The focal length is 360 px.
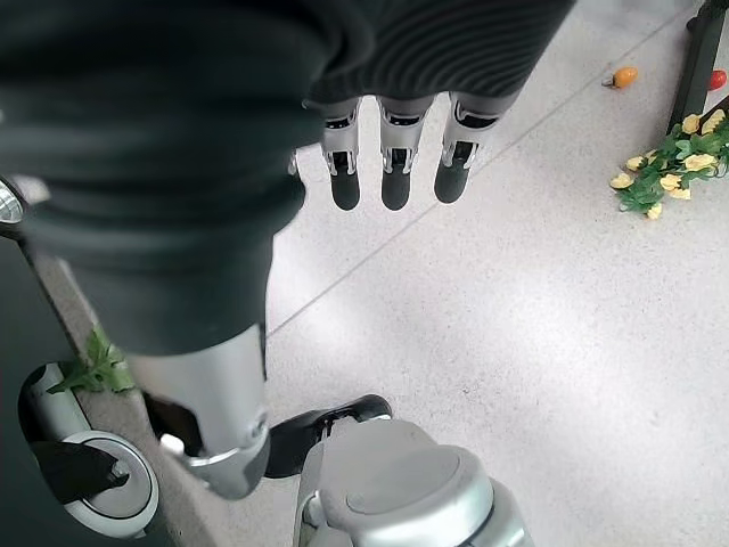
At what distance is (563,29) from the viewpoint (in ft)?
1.887

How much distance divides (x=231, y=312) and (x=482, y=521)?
16.5 cm

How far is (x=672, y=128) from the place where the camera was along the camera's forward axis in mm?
508

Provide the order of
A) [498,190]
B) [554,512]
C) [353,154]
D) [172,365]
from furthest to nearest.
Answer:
1. [498,190]
2. [554,512]
3. [353,154]
4. [172,365]

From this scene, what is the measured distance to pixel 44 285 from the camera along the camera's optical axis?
622 mm

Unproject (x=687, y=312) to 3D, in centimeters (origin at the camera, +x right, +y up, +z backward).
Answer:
(44.3, -2.9, -46.6)

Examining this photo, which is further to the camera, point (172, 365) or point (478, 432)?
point (478, 432)

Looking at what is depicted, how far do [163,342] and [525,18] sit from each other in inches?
3.65

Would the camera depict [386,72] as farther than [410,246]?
No

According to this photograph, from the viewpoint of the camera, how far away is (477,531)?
0.536 ft

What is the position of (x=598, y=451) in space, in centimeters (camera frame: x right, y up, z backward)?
(31.2, -20.0, -44.6)

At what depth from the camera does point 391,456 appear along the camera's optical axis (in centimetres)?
21.6

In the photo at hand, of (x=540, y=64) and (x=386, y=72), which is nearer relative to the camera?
(x=386, y=72)

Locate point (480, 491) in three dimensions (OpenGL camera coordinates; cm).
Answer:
(6.3, -9.5, -17.0)

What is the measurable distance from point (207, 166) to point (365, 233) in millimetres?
491

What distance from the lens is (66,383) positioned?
542 mm

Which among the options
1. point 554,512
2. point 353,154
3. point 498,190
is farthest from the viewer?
point 498,190

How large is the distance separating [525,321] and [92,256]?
515 millimetres

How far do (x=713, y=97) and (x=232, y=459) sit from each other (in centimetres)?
76.2

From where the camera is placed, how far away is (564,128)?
538 mm

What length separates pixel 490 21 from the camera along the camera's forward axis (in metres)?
0.070

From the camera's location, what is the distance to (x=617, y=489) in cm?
43.6

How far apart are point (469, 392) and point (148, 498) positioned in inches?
17.33
